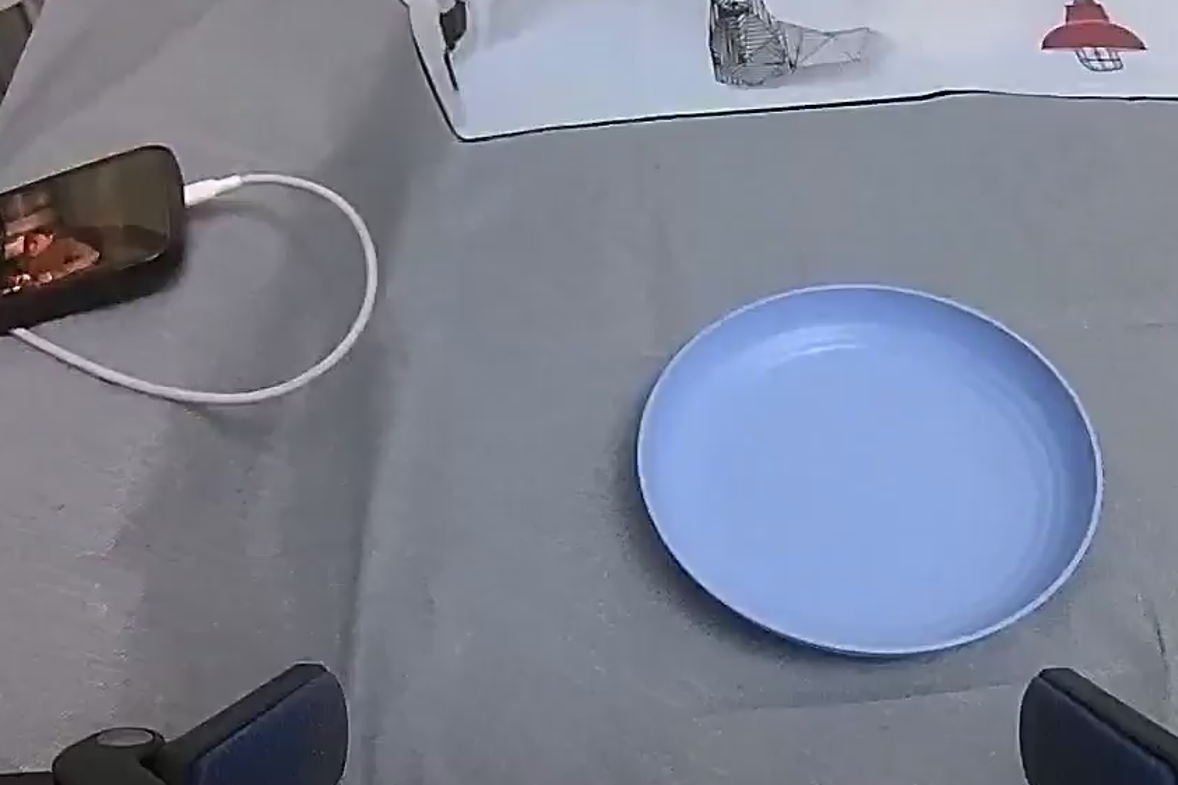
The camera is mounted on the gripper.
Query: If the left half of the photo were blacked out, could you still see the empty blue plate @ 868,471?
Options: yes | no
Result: yes
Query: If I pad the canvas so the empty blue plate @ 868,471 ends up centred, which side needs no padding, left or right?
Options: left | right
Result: left
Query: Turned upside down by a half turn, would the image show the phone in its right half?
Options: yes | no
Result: yes
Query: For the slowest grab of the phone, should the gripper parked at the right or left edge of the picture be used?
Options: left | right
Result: right
